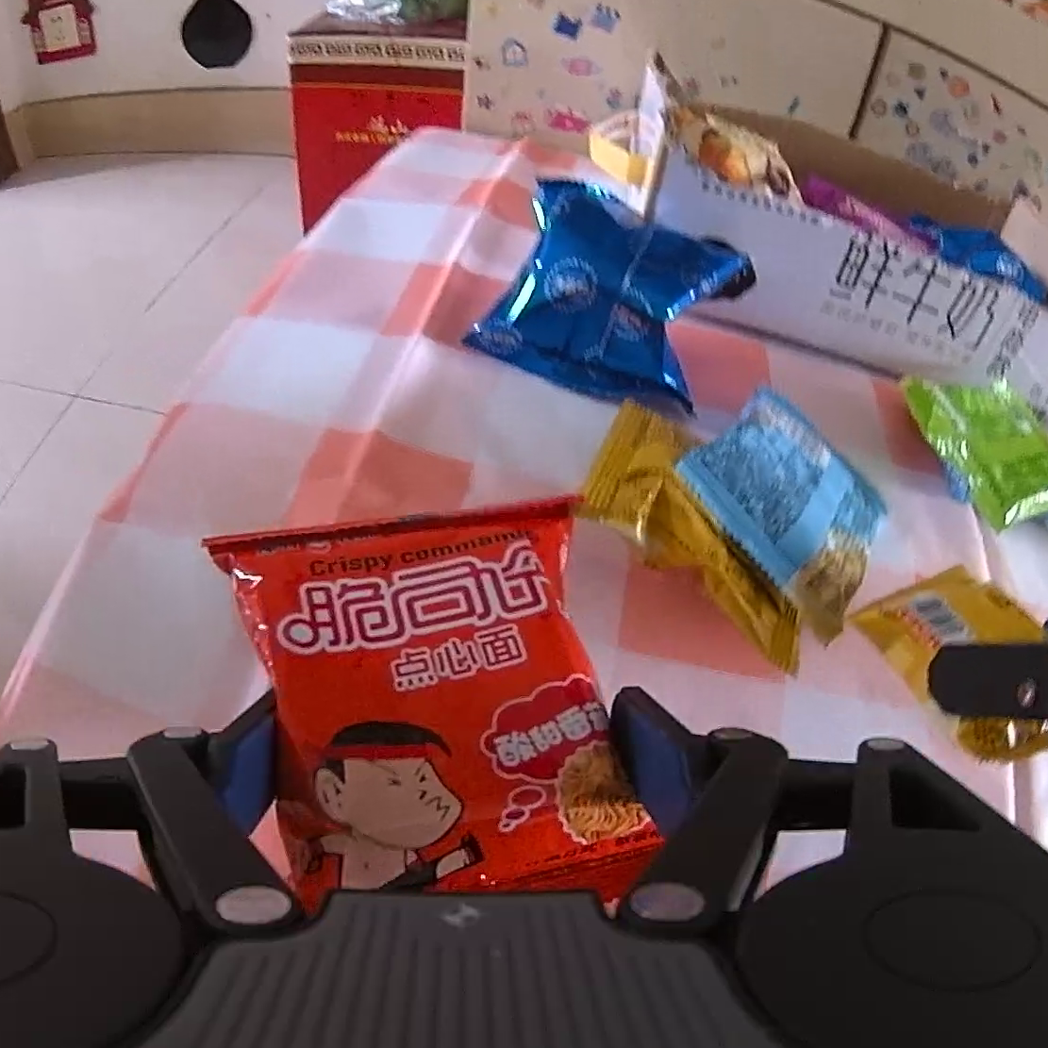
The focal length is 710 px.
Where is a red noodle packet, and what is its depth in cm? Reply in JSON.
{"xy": [445, 748], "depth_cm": 12.1}
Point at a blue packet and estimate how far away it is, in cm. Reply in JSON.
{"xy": [587, 314], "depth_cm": 23.5}
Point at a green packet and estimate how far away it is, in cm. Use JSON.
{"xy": [989, 438], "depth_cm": 21.9}
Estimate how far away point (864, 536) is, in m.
0.197
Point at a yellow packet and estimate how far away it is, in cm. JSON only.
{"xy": [948, 607], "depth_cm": 16.5}
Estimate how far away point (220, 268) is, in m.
0.774
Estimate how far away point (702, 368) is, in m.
0.272
